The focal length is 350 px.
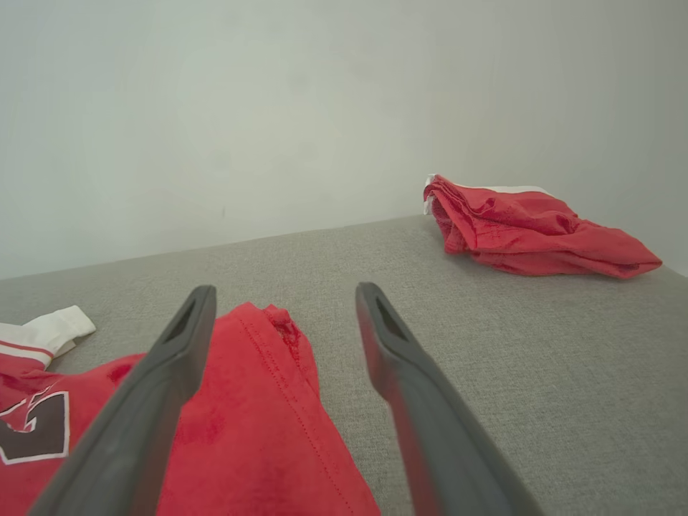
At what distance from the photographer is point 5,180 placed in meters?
0.553

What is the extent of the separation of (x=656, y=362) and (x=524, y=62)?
0.498m

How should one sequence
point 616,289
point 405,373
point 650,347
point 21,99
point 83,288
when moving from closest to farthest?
point 405,373
point 650,347
point 616,289
point 83,288
point 21,99

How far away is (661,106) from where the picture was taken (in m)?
0.613

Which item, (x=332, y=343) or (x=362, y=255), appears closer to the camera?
(x=332, y=343)

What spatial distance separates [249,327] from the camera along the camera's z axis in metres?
0.244

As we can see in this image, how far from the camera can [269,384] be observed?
0.216 metres

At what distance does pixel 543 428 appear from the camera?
19.8cm

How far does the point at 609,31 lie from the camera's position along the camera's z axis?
1.855ft

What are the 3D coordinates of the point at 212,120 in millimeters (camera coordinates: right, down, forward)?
(-212, -222, 556)

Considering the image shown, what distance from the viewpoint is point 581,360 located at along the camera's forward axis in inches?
9.42

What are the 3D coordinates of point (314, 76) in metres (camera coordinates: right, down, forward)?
(-0.046, -0.277, 0.550)

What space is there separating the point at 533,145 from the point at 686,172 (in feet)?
0.937

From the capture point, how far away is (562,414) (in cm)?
20.4

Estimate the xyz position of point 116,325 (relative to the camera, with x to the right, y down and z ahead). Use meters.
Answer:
(-0.213, 0.062, 0.298)

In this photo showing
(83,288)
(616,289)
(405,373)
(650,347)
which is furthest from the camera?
(83,288)

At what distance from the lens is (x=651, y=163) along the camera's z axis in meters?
0.649

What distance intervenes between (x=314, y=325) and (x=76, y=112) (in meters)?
0.561

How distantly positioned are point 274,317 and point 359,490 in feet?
0.445

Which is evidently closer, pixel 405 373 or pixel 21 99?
pixel 405 373

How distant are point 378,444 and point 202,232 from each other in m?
0.543

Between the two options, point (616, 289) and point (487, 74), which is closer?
point (616, 289)

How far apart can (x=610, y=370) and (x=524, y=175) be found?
0.479 metres
